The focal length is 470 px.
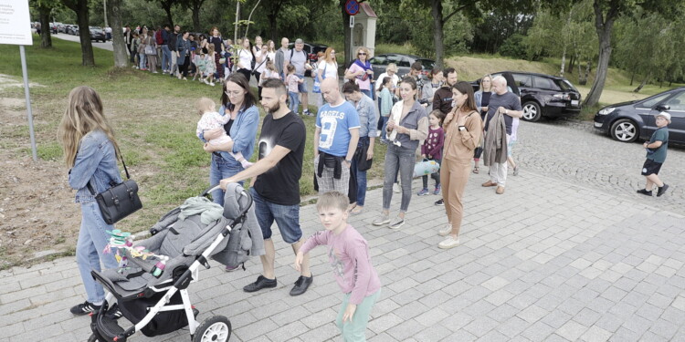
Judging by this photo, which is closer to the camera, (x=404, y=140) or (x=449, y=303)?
(x=449, y=303)

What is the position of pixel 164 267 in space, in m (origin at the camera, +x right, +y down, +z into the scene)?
(-1.24, 0.67, 3.28)

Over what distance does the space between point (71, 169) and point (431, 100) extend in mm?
7001

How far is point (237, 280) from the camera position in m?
4.73

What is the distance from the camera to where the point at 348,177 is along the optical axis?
5492mm

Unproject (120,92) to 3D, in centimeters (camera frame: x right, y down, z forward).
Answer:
(-697, -246, 1473)

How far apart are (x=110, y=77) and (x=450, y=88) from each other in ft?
46.9

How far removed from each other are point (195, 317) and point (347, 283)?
5.12 ft

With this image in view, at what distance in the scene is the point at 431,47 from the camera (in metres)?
33.8

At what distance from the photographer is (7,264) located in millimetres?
4805

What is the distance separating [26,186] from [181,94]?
857 cm

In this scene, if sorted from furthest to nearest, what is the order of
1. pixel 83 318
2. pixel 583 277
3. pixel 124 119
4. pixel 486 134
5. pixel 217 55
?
pixel 217 55
pixel 124 119
pixel 486 134
pixel 583 277
pixel 83 318

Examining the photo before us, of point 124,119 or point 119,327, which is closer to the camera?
point 119,327

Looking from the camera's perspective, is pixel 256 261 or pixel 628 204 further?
pixel 628 204

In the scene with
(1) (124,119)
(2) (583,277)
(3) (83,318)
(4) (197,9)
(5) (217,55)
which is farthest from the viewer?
(4) (197,9)

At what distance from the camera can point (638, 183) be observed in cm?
906

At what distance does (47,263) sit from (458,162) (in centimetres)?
461

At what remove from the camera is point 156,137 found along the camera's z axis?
9703mm

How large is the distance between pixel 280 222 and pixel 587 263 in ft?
12.1

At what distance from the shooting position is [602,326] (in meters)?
4.21

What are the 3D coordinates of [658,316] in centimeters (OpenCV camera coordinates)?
(300, 138, 446)

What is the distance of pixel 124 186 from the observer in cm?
379

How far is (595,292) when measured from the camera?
4.84 metres
